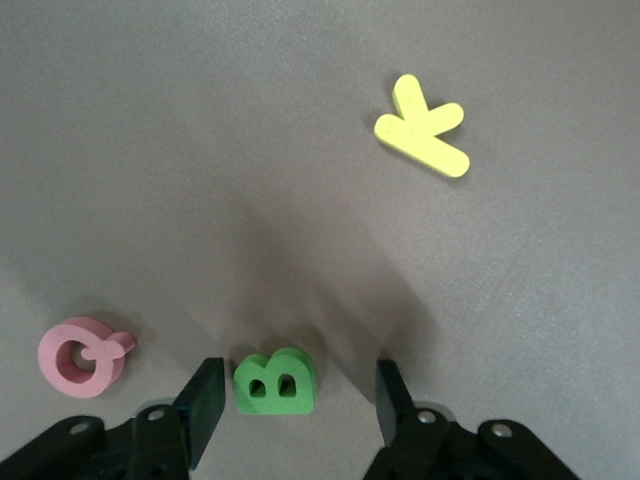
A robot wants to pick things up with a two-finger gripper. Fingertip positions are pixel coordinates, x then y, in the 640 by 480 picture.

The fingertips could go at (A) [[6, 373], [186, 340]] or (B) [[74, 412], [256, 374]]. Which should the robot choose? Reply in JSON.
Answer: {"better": "A", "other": "slips"}

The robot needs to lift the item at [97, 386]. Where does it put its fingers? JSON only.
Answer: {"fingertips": [[46, 299], [127, 404]]}

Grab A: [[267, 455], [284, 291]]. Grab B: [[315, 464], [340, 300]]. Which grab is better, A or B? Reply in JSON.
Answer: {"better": "A", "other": "slips"}

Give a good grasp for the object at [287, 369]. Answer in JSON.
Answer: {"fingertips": [[272, 320], [280, 429]]}

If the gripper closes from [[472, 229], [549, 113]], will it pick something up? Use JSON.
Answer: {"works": false, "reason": "misses"}

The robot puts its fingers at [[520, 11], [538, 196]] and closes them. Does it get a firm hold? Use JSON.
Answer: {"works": false, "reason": "misses"}

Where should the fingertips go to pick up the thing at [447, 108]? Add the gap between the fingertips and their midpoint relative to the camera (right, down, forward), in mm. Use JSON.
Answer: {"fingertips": [[396, 188], [462, 67]], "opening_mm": 44, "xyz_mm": [35, -38, 129]}

